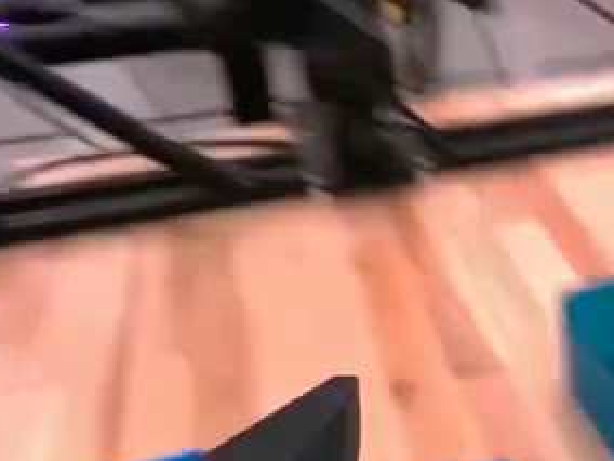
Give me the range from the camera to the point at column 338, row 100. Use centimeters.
69.0 centimeters.
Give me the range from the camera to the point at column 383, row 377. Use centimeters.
49.7 centimeters.
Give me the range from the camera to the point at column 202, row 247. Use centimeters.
67.5 centimeters.
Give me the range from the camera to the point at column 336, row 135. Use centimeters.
70.9 centimeters.
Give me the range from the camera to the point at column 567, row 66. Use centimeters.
316.0 centimeters.
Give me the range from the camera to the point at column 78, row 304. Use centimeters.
63.0 centimeters.
